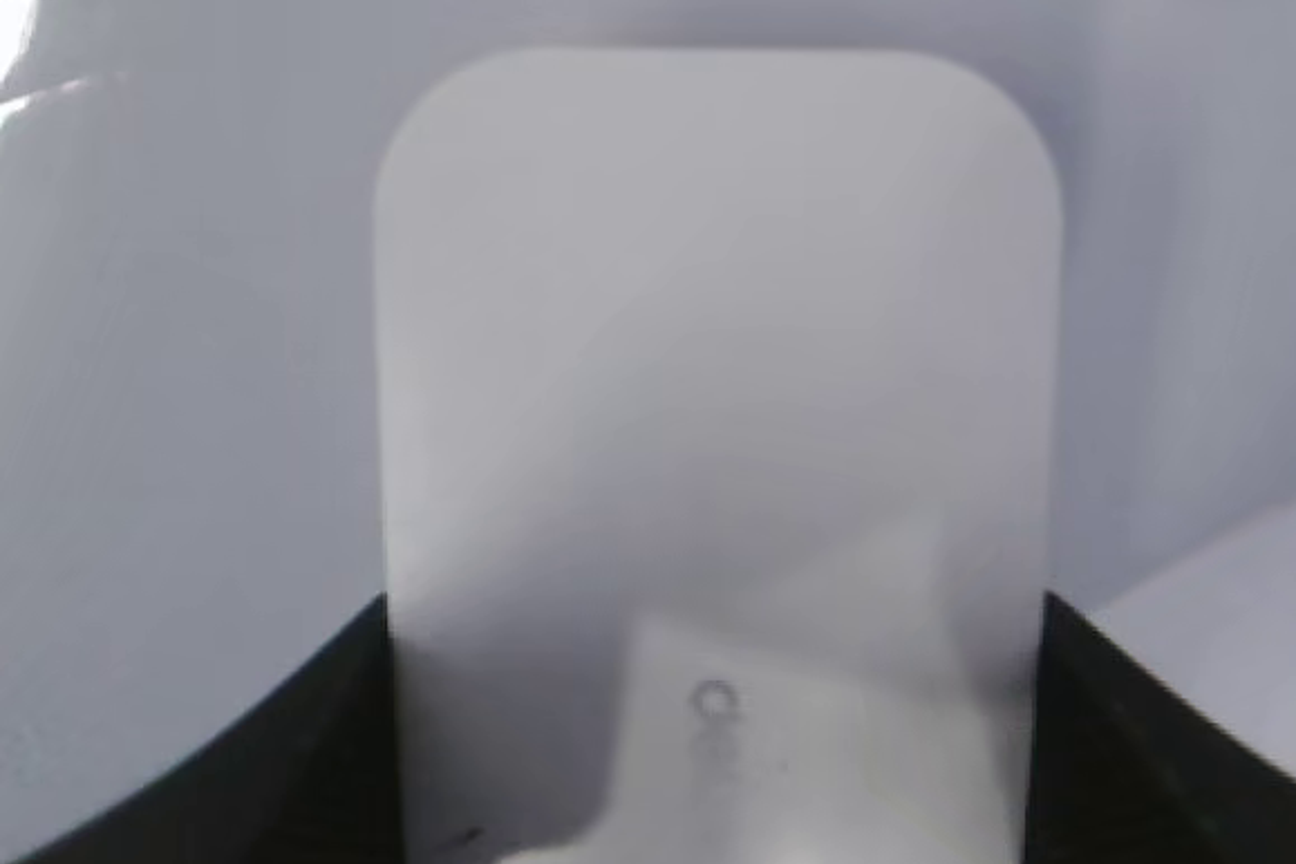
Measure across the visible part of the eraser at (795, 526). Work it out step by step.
Real span ≈ 5.9 cm
Edge pixels: (383, 526), (1046, 526)
Apparent span = 1046 - 383 = 663 px
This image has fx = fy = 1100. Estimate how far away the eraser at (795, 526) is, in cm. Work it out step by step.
Distance = focal length * real span / apparent span = 1100 * 5.9 / 663 = 9.8 cm
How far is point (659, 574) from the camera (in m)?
0.10
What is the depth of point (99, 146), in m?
0.13
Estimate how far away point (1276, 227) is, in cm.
12.4
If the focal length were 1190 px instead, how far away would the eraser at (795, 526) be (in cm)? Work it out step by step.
Distance = focal length * real span / apparent span = 1190 * 5.9 / 663 = 10.6 cm
